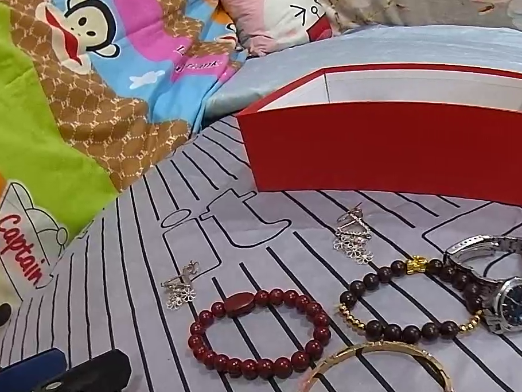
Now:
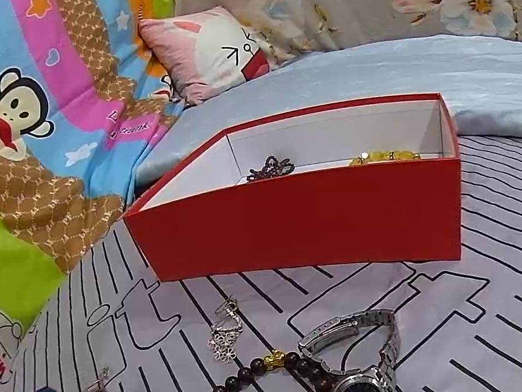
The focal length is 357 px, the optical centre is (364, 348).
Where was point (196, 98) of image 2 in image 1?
[259, 50]
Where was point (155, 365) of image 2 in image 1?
[262, 261]
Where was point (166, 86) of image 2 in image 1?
[232, 33]
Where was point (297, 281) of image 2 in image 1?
[423, 205]
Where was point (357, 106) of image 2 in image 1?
[454, 71]
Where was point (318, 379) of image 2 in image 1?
[466, 284]
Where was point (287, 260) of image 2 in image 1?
[411, 185]
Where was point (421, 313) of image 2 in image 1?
out of view
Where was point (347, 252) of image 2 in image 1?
[473, 188]
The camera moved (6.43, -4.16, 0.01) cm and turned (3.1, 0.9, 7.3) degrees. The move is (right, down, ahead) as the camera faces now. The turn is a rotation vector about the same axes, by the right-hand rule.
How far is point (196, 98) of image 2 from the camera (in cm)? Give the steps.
In image 1: (259, 50)
Lens distortion: too large to triangulate
Estimated depth: about 69.0 cm
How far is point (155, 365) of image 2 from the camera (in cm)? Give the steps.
In image 1: (262, 261)
Lens distortion: too large to triangulate
Estimated depth: about 19.5 cm
